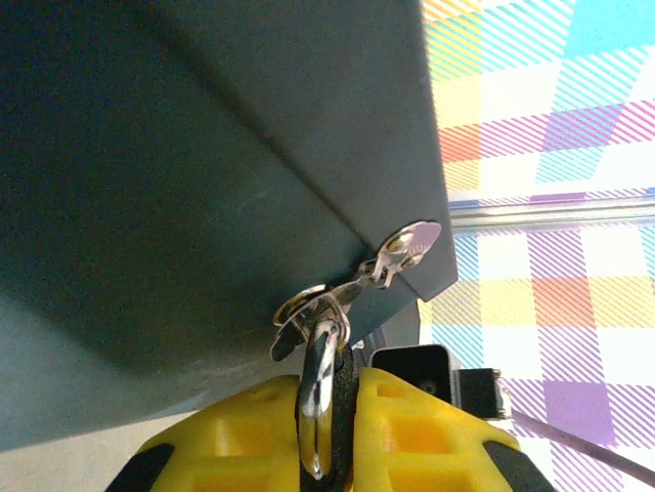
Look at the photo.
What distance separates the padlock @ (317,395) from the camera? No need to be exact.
~0.06 metres
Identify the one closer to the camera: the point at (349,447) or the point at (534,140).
the point at (349,447)
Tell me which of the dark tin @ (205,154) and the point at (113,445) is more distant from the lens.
the point at (113,445)
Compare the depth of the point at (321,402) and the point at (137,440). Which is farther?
the point at (137,440)
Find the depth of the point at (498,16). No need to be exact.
~0.42 metres
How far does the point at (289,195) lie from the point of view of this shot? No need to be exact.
~0.06 metres
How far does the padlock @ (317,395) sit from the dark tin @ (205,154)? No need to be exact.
~0.04 metres
